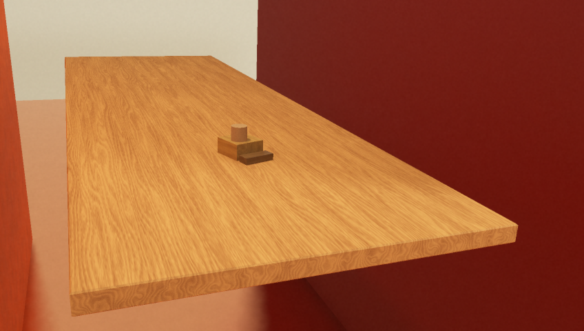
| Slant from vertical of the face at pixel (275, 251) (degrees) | 90 |
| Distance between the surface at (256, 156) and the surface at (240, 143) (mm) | 42 |
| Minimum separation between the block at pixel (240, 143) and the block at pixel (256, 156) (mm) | 7 |
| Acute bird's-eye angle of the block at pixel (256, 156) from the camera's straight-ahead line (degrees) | 50 |
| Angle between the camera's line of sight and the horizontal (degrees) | 18 |
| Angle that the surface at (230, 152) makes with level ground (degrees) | 90 |
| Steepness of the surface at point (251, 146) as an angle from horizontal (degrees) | 89 |
